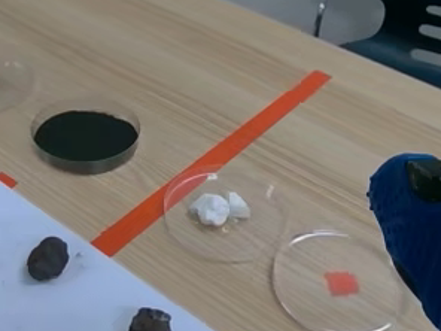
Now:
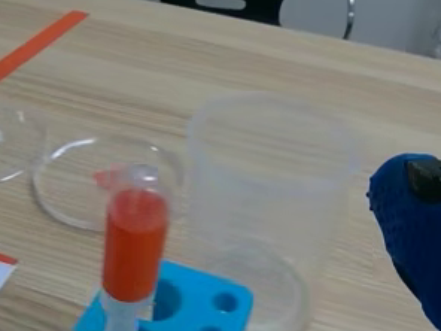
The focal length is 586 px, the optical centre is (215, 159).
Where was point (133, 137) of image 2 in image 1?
[363, 237]
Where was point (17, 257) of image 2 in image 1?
out of view
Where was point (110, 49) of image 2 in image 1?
[349, 125]
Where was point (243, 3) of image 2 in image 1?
out of view
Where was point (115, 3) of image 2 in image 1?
[357, 67]
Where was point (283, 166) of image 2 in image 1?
out of view
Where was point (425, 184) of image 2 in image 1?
on the gripper
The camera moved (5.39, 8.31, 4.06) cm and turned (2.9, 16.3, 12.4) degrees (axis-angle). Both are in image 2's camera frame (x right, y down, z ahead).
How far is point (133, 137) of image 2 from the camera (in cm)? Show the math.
Match in image 1: (363, 237)
Lens distortion: small
Without the rotation = (363, 237) rotated by (-2.9, -16.3, -12.4) degrees = (211, 249)
Shift in y = 249 − 137 = 112 px
Pixels from centre = 249 − 159 = 90 px
Depth = (focal length × move down − pixels from centre × move ahead) ÷ shift = (586 × 8.31 − 90 × 4.06) ÷ 112 = (4869.66 − 365.4) ÷ 112 = 4504.26 ÷ 112 = 40.2 cm
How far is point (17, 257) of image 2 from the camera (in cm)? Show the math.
Match in image 1: out of view, so can't triangulate
Depth by eye ≈ 30.3 cm
